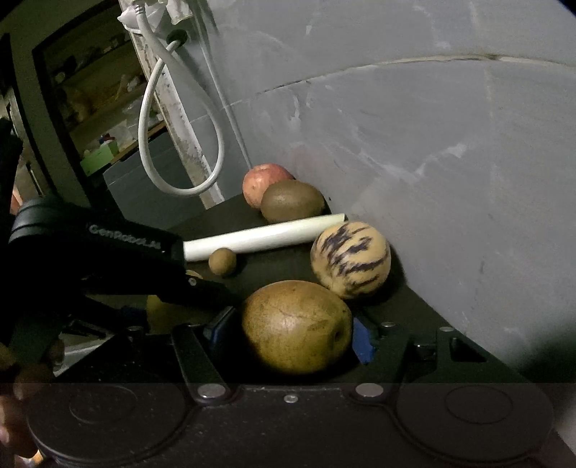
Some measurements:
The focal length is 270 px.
[request] Would you say the striped melon is wider than 2 centimetres?
[reply] yes
[request] Robot gripper fingers open to 3 centimetres: is the brown-green fruit at pixel [296, 325] narrow enough to fit between them?
[reply] no
